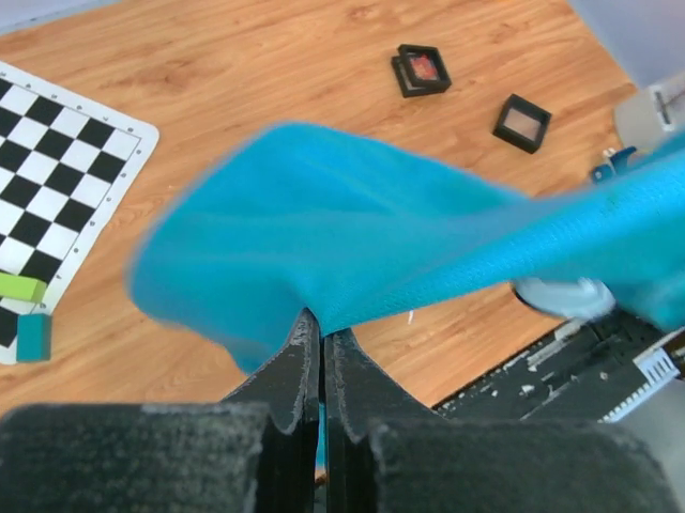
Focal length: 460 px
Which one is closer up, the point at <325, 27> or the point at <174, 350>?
The point at <174, 350> is the nearer one.
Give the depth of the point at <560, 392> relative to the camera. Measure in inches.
Estimated at 23.0 inches.
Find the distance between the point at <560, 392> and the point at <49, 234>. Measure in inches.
About 25.8 inches, straight-line.
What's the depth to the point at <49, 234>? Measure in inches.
It's roughly 21.3 inches from the lens.
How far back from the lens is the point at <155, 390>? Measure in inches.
Roughly 20.0 inches.
